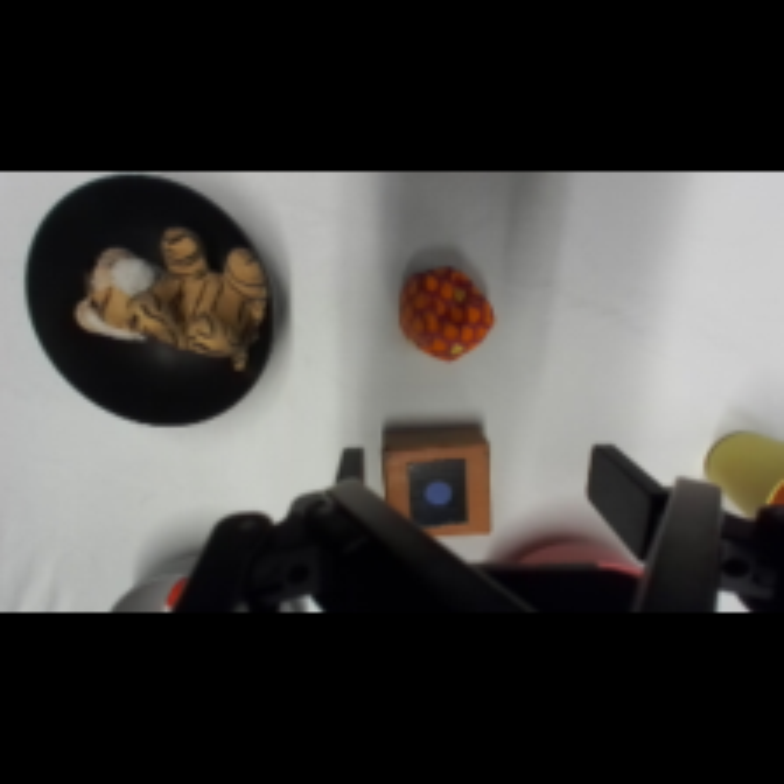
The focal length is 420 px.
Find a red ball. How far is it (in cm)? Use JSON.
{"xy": [446, 313], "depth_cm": 31.2}
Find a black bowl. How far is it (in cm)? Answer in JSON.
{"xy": [134, 379], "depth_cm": 34.7}
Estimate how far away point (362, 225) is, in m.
0.342
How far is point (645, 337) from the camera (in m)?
0.362
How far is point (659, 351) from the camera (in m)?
0.365
